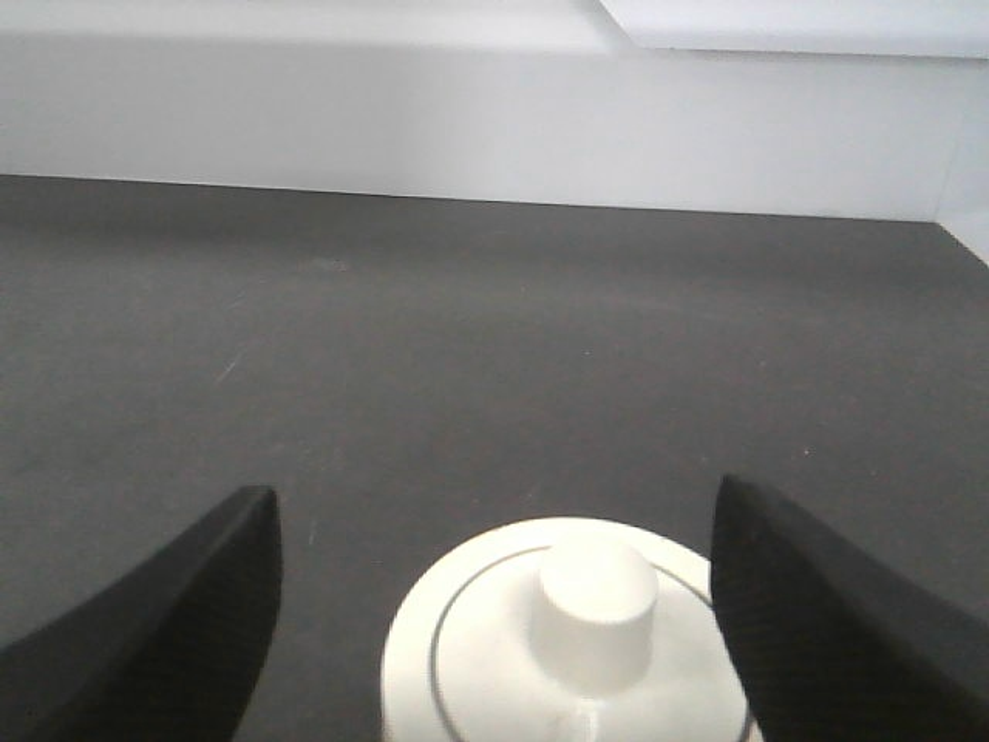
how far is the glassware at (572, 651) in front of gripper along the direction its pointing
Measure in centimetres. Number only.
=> 0.9
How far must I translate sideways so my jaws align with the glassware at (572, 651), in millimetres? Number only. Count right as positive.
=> 14
